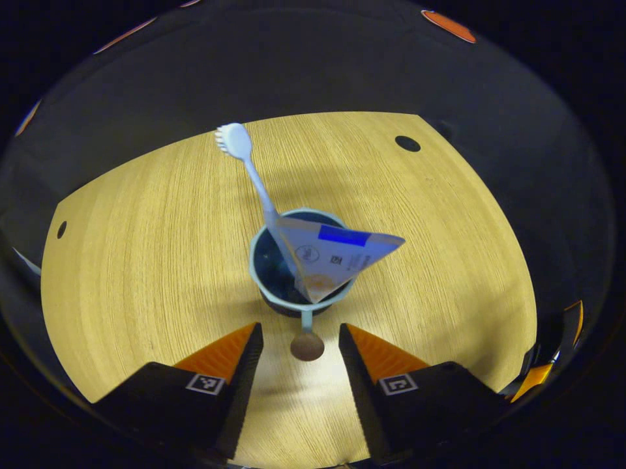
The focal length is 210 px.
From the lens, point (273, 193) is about 0.30 m away.
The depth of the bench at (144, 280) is 0.23 m.
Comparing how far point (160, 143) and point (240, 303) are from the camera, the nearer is point (240, 303).
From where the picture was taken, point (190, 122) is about 0.33 m away.
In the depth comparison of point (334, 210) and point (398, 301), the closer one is point (398, 301).
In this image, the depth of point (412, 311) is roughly 0.23 m.
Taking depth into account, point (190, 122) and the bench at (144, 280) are 0.37 m apart.
